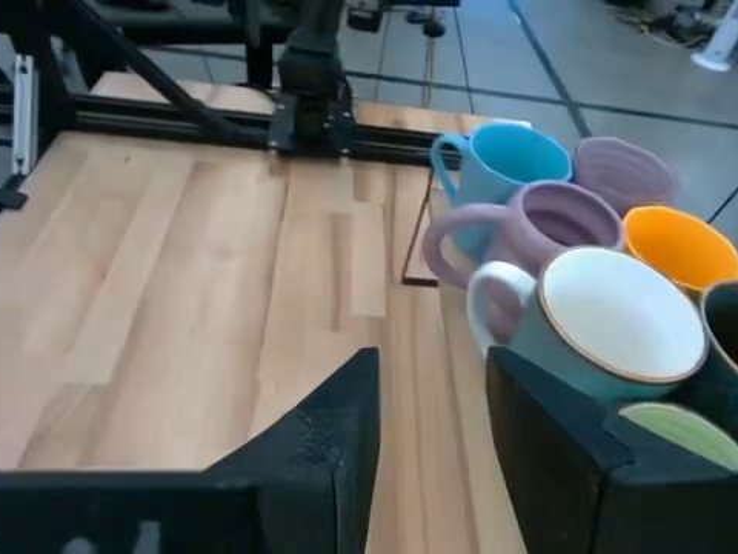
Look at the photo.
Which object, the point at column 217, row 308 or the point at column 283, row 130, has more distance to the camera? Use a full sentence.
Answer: For the point at column 217, row 308 versus the point at column 283, row 130, the deeper object is the point at column 283, row 130.
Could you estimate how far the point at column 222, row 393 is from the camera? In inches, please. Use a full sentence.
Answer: From the viewpoint of this photo, the point at column 222, row 393 is 19.5 inches away.
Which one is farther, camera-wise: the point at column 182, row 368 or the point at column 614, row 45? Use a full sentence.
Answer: When the point at column 182, row 368 and the point at column 614, row 45 are compared by camera distance, the farther is the point at column 614, row 45.
